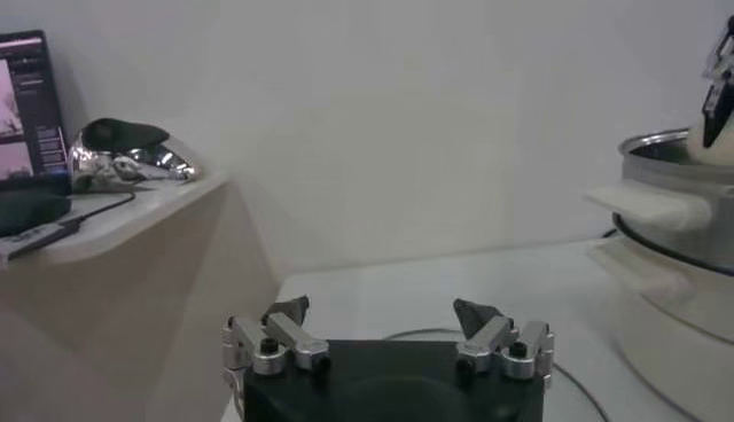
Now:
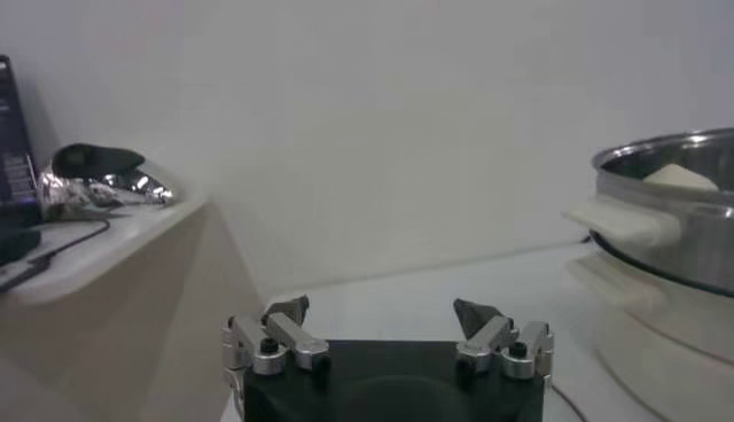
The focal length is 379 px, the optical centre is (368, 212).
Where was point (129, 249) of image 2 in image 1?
[152, 218]
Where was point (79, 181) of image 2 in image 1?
[107, 154]
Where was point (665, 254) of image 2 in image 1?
[692, 239]
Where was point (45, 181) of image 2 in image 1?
[75, 155]
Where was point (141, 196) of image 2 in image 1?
[165, 171]
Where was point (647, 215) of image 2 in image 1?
[675, 198]
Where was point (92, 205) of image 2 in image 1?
[118, 178]
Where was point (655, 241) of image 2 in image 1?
[682, 225]
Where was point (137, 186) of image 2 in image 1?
[161, 161]
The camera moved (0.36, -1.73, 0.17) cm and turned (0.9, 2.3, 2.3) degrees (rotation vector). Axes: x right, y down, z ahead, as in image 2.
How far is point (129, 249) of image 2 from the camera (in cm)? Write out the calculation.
In image 1: (152, 218)
Lens distortion: small
With the camera's turn undone = (152, 218) rotated by (-0.9, -2.3, -2.3) degrees = (132, 233)
Disparity in y = 233 - 249 = -16 px
Pixels from centre = 233 - 212 = 21 px
Depth = (focal length · move down - pixels from centre · move ahead) / disparity = (379 · (-1.73) - 21 · 0.17) / (-16) = (-655.67 - 3.57) / (-16) = -659.24 / (-16) = 41.2 cm
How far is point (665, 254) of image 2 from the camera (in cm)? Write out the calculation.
In image 1: (692, 239)
Lens distortion: small
With the camera's turn undone = (692, 239) rotated by (-0.9, -2.3, -2.3) degrees = (668, 232)
Disparity in y = 232 - 254 = -22 px
Pixels from centre = 232 - 212 = 20 px
Depth = (focal length · move down - pixels from centre · move ahead) / disparity = (379 · (-1.73) - 20 · 0.17) / (-22) = (-655.67 - 3.4) / (-22) = -659.07 / (-22) = 30.0 cm
